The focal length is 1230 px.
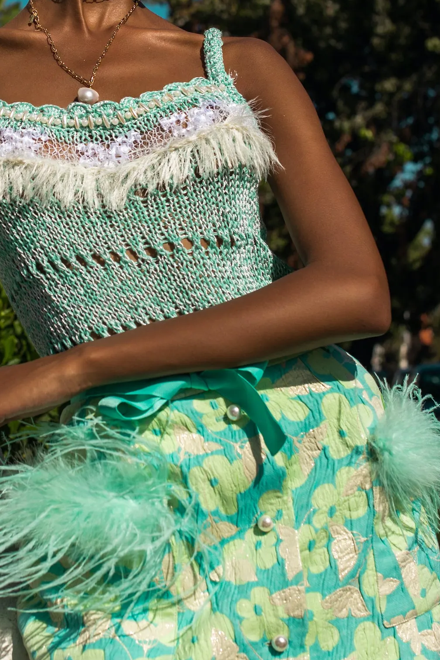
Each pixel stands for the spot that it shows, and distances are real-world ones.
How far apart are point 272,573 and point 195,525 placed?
0.12 metres

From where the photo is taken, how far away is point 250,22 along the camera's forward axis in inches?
553

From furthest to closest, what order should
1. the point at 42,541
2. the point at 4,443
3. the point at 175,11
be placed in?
the point at 175,11, the point at 4,443, the point at 42,541

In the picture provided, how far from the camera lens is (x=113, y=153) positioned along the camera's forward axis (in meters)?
1.75

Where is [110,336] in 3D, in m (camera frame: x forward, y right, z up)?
(1.63, -0.15, -0.01)

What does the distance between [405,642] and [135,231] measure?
0.65 metres

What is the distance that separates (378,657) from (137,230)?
639 mm

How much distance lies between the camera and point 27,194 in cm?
170

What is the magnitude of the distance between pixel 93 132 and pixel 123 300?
254 millimetres

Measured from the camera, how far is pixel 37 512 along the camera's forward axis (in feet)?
5.05

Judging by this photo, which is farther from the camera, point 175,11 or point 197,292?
point 175,11

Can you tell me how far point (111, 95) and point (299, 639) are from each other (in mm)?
821

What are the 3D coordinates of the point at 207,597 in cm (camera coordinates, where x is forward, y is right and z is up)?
(156, -2, -33)

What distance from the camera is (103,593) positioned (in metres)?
1.53

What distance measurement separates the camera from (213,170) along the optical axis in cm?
173

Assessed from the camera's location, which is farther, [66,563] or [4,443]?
[4,443]

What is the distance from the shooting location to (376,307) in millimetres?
1689

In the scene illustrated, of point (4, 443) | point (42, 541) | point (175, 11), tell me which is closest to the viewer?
point (42, 541)

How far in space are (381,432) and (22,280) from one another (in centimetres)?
55

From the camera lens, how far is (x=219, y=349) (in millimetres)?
1588

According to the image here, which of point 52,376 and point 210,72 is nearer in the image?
point 52,376

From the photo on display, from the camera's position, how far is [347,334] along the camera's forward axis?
1666 millimetres

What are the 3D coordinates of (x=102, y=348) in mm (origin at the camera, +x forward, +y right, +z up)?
(1571, -151, -23)
